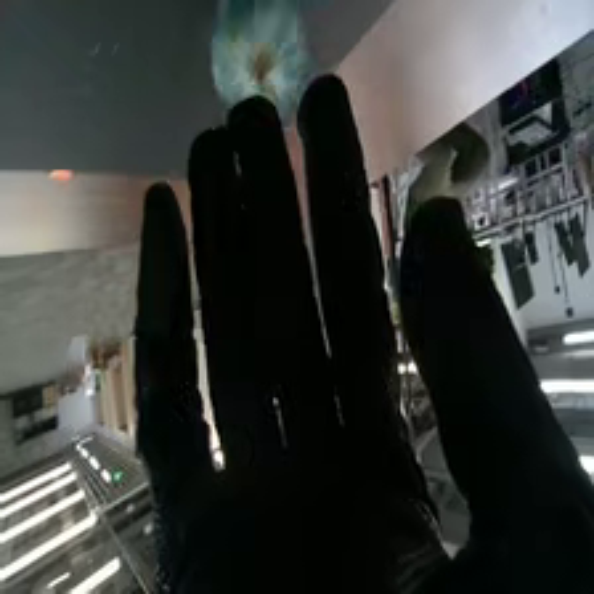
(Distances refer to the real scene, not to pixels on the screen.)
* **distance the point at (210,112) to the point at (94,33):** 0.080 meters
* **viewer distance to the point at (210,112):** 0.214 meters
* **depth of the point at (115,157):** 0.218 meters
